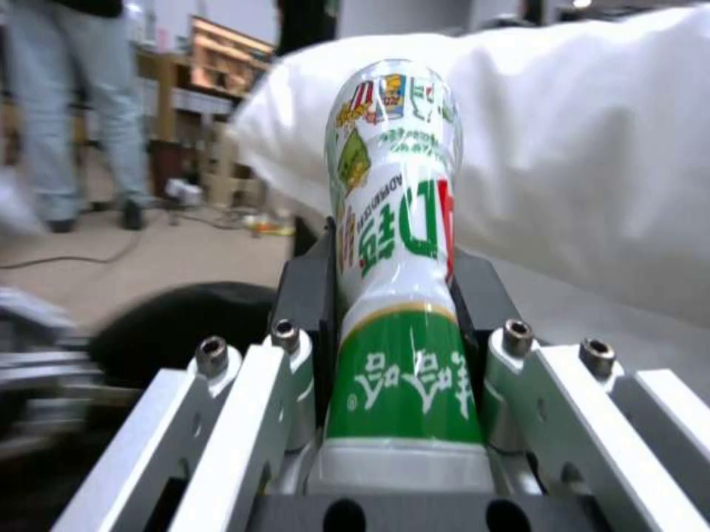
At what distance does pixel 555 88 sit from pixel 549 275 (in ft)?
0.366

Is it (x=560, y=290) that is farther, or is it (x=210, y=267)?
(x=210, y=267)

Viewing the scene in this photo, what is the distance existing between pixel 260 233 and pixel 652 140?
1.784m

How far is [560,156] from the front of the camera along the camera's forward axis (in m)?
0.271

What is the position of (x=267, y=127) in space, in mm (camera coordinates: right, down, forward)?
(-152, -177, 610)

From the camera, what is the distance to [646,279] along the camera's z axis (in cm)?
23.1

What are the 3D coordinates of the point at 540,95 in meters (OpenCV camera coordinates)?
(0.149, -0.104, 0.289)

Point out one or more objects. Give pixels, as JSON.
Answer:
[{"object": "bottle", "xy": [396, 222]}]

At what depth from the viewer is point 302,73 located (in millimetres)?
581

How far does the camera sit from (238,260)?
4.874 feet

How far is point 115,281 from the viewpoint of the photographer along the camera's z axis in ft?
3.726

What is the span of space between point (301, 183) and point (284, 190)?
0.056 m

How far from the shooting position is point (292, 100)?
0.585 m

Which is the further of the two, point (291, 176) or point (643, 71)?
point (291, 176)

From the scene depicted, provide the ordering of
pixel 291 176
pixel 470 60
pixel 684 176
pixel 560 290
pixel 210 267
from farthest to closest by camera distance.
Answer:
1. pixel 210 267
2. pixel 291 176
3. pixel 470 60
4. pixel 560 290
5. pixel 684 176

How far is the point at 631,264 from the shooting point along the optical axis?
0.237m

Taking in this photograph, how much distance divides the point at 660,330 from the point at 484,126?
0.175 metres

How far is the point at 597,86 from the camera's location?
0.847 feet
